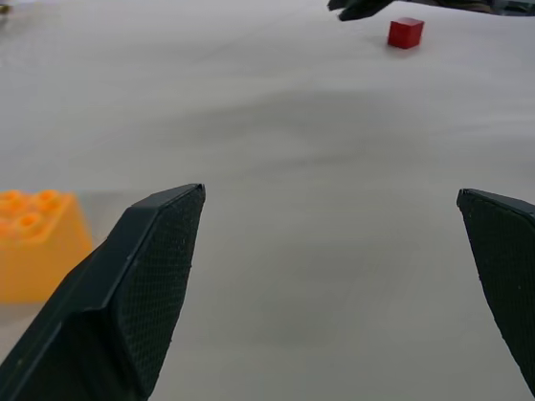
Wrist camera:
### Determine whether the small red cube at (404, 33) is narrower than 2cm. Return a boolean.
false

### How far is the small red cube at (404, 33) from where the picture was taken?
roughly 0.481m

